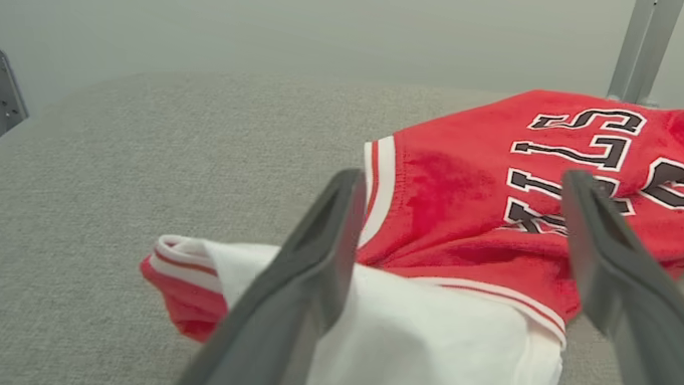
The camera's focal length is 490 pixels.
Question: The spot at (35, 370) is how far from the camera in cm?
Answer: 23.2 centimetres

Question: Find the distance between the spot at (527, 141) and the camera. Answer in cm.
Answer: 26.1 centimetres

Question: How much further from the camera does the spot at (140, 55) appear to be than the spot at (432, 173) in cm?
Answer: 58.2 centimetres

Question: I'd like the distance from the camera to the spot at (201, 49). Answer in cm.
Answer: 80.7 centimetres

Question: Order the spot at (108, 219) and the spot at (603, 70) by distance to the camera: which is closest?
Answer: The spot at (108, 219)

